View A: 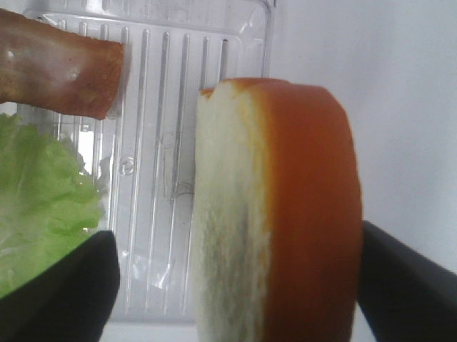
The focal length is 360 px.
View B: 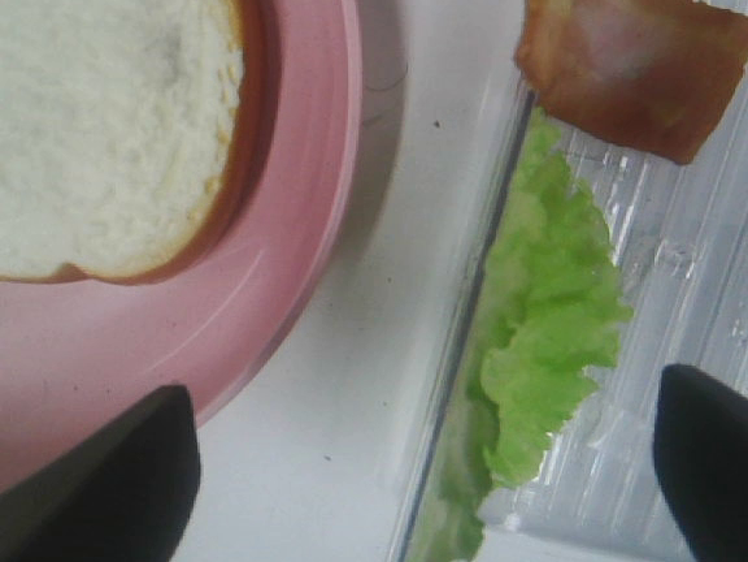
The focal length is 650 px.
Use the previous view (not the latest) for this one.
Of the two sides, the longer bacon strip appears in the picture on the left.
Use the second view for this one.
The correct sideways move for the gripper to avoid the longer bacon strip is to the left.
